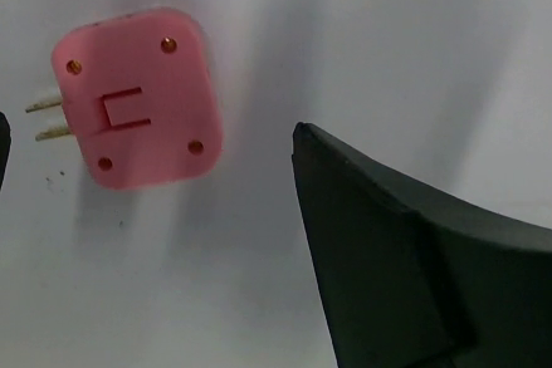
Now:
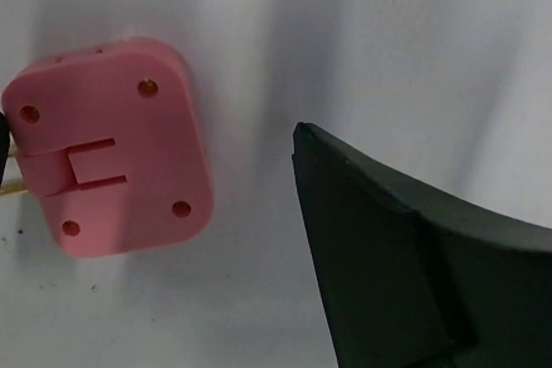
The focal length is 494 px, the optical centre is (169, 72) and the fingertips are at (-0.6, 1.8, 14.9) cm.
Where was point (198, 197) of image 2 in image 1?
[209, 138]
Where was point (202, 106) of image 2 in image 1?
[214, 61]
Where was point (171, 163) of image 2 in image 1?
[187, 109]
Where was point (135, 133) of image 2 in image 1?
[158, 83]
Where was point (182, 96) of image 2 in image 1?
[197, 52]
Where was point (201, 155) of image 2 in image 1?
[212, 102]
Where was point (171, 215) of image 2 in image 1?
[187, 153]
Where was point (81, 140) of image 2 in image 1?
[114, 89]
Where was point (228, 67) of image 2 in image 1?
[235, 32]
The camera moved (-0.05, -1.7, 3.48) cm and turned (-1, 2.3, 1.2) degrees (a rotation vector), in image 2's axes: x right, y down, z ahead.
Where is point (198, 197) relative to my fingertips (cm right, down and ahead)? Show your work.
Match in image 1: (209, 138)
Lens distortion: small
With the camera's turn undone = (209, 138) rotated by (1, -2.3, -1.2) degrees = (190, 128)
Shift in y = 128 − 197 = -69 px
Pixels from centre = 128 − 72 = 56 px
Depth = (focal length × move down − pixels from centre × move ahead) / shift = (494 × (-1.7) − 56 × 3.48) / (-69) = (-839.8 − 194.88) / (-69) = -1034.68 / (-69) = 15.0 cm
Right of the camera = (x − centre x) × depth / focal length = (198 − 169) × 15.0 / 494 = 0.9 cm
Down from the camera = (y − centre y) × depth / focal length = (197 − 72) × 15.0 / 494 = 3.8 cm
From the fingertips = (right, down, depth) − fingertips = (0.9, 3.8, 15.0) − (-0.6, 1.8, 14.9) = (1.5, 2.0, 0.1) cm
Would the fingertips close on that exact spot? maybe
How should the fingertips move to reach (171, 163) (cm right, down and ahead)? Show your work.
Match in image 1: (187, 109)
Lens distortion: small
With the camera's turn undone = (187, 109) rotated by (1, -2.3, -1.2) degrees = (168, 100)
Shift in y = 100 − 163 = -63 px
Pixels from centre = 100 − 72 = 28 px
Depth = (focal length × move down − pixels from centre × move ahead) / shift = (494 × (-1.7) − 28 × 3.48) / (-63) = (-839.8 − 97.44) / (-63) = -937.24 / (-63) = 14.9 cm
Right of the camera = (x − centre x) × depth / focal length = (171 − 169) × 14.9 / 494 = 0.1 cm
Down from the camera = (y − centre y) × depth / focal length = (163 − 72) × 14.9 / 494 = 2.7 cm
From the fingertips = (right, down, depth) − fingertips = (0.1, 2.7, 14.9) − (-0.6, 1.8, 14.9) = (0.7, 0.9, 0.0) cm
Would the fingertips close on that exact spot? yes
